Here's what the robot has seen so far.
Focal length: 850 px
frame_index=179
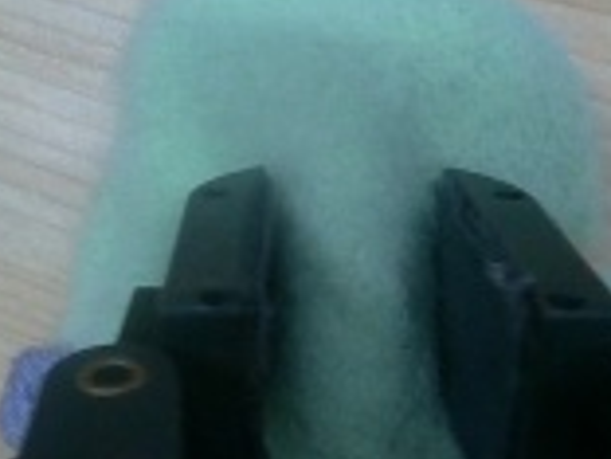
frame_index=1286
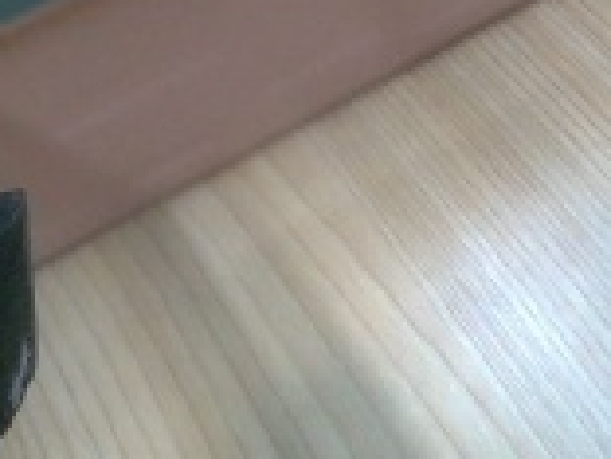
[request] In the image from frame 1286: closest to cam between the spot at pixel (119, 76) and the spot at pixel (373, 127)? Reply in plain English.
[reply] The nearer one is the spot at pixel (119, 76).
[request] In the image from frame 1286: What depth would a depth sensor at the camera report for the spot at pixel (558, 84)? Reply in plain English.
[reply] Approximately 204 millimetres.
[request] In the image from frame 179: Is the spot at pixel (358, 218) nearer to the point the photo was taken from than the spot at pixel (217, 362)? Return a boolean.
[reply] false
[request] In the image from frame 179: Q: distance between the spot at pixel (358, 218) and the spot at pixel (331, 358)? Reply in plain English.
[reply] Just about 15 millimetres.
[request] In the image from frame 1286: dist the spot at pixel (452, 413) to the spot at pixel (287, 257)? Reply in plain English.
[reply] 49 millimetres or so.
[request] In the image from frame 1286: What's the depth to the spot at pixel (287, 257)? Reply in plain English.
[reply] About 189 millimetres.
